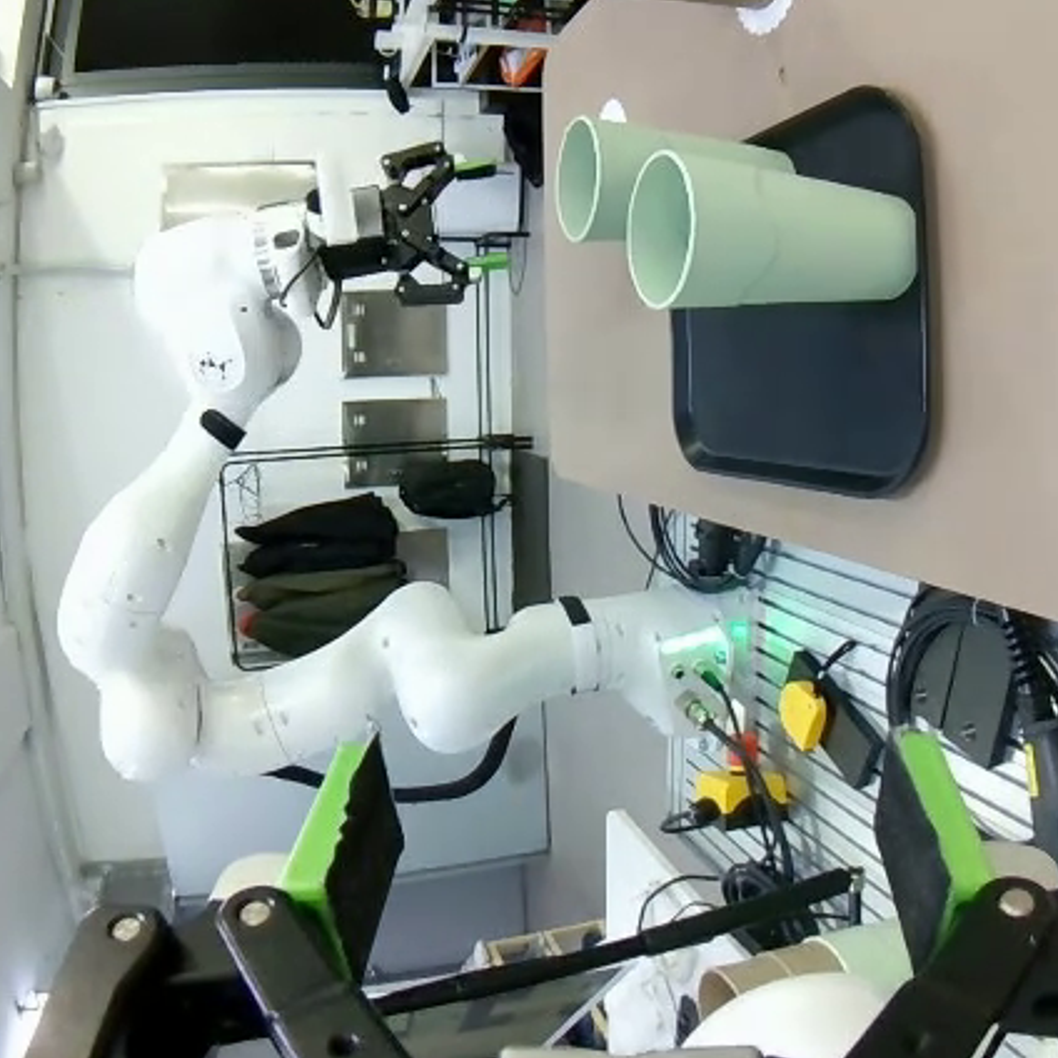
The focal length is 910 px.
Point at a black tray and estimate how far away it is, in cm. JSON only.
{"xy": [792, 393], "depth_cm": 65.2}
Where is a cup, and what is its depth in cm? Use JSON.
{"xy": [724, 235], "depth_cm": 44.5}
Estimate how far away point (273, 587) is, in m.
3.96
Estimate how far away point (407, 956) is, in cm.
454.9
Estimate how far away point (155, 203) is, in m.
3.80
